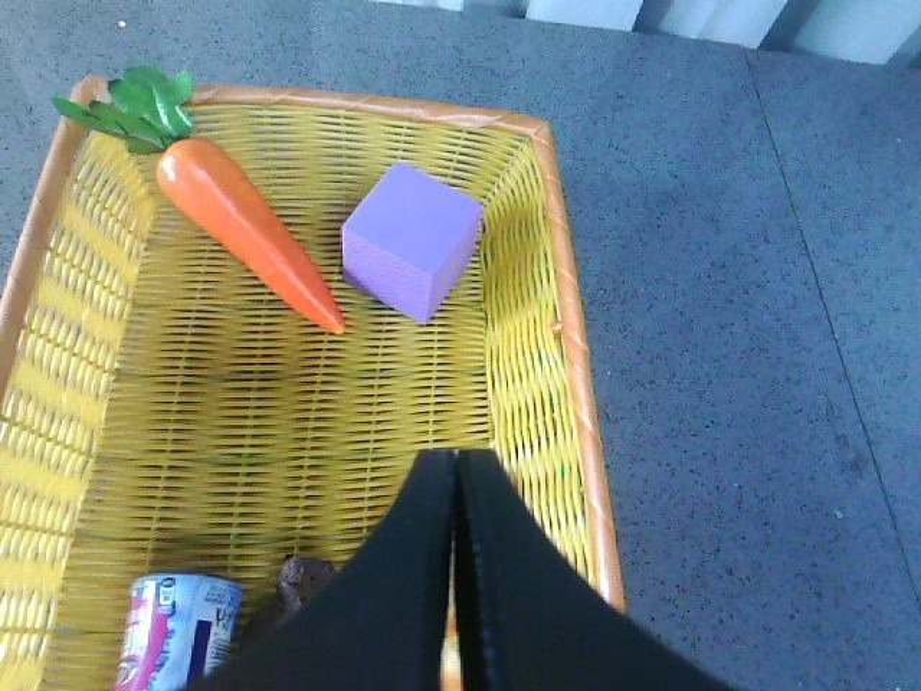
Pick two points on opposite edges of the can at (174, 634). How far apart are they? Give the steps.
Actual span ≈ 4.2 cm
Endpoints: (128, 627), (229, 643)
Span in pixels = √((229 - 128)² + (643 - 627)²) = 102 px
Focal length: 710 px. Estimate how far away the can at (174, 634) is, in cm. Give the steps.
Depth = focal length · actual span / span in pixels = 710 · 4.2 / 102 = 29.2 cm
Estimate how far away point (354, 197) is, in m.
0.462
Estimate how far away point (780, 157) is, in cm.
57.2
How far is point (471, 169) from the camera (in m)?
0.461
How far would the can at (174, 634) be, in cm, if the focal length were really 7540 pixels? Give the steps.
Depth = focal length · actual span / span in pixels = 7540 · 4.2 / 102 = 310.5 cm
